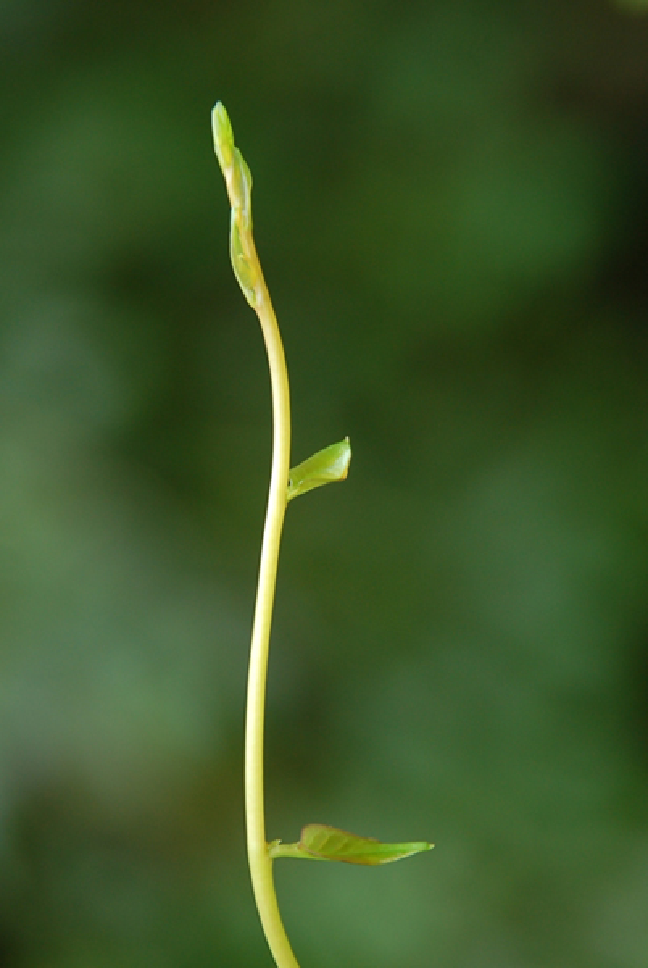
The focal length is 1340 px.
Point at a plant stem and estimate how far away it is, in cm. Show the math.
Location: (265, 631)
Edge pixels: (255, 254), (279, 965)
Apparent size = sqrt((279 - 255)^2 + (965 - 254)^2) = 711 px
Physical size: about 7.4 cm
Distance = focal length * physical size / apparent size = 1340 * 7.4 / 711 = 13.9 cm
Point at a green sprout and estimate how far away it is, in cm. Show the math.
Location: (270, 560)
Edge pixels: (218, 102), (295, 967)
Apparent size = sqrt((295 - 218)^2 + (967 - 102)^2) = 868 px
Physical size: about 9.0 cm
Distance = focal length * physical size / apparent size = 1340 * 9.0 / 868 = 13.9 cm
